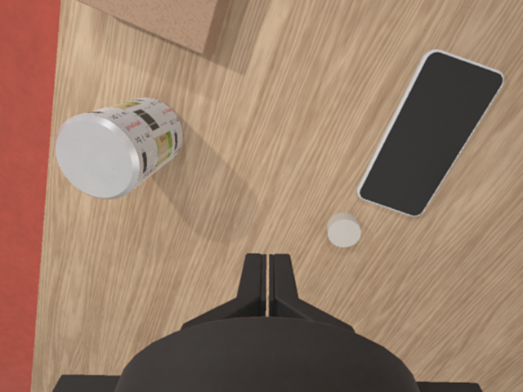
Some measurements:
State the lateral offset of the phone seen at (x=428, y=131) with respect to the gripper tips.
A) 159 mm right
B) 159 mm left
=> A)
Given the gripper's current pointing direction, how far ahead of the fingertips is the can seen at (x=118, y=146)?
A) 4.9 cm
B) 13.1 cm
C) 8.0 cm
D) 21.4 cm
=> B)
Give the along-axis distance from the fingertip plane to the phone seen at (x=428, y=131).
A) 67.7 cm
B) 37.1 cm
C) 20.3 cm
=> C)
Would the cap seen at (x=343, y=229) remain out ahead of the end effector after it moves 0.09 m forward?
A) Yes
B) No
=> A)
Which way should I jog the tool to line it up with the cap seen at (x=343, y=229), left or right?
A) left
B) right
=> B)
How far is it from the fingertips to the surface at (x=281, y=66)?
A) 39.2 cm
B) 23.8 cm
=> B)
